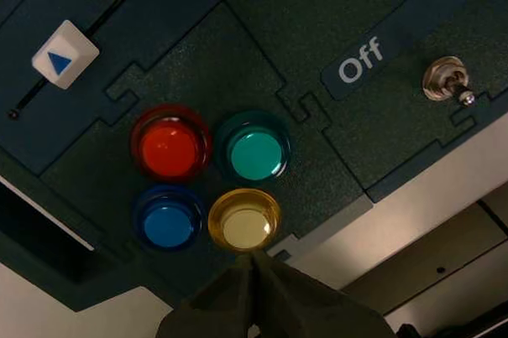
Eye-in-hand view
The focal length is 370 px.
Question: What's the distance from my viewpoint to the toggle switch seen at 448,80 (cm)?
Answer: 13.8 centimetres

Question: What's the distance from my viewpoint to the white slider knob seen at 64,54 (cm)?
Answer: 11.5 centimetres

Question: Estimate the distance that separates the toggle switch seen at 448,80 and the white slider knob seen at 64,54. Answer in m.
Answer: 0.139 metres

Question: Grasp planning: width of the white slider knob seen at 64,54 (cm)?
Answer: 1.9 centimetres

